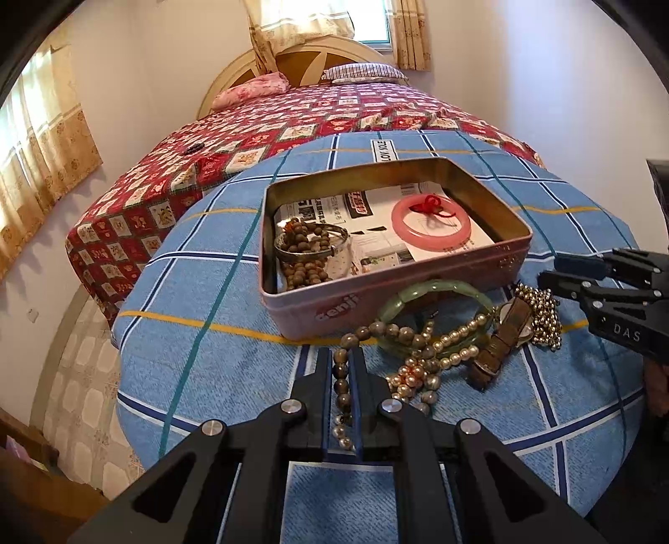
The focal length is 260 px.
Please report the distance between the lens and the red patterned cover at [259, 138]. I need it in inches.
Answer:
Roughly 20.9 inches from the viewpoint.
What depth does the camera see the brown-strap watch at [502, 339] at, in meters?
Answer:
Looks like 0.137 meters.
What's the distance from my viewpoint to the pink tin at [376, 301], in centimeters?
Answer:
Estimated at 15.9 centimeters.
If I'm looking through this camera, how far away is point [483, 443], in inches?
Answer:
Roughly 2.1 inches from the viewpoint.
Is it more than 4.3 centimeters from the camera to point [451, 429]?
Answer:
yes
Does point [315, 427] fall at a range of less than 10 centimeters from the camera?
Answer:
yes
